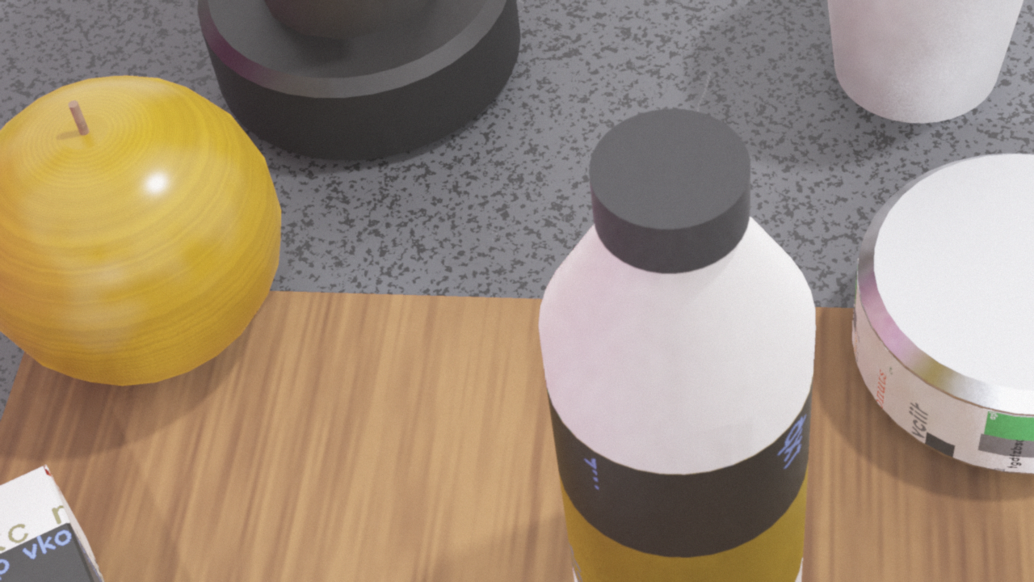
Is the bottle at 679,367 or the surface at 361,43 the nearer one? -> bottle at 679,367
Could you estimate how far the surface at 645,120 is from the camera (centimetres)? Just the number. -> 34.5
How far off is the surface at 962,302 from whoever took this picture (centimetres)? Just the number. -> 45.5
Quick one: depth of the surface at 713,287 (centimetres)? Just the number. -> 34.4
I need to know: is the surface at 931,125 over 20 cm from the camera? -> Yes.
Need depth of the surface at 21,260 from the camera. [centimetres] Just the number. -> 45.5
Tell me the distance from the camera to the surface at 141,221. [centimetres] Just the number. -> 45.3
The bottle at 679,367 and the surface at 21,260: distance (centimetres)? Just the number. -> 19.0
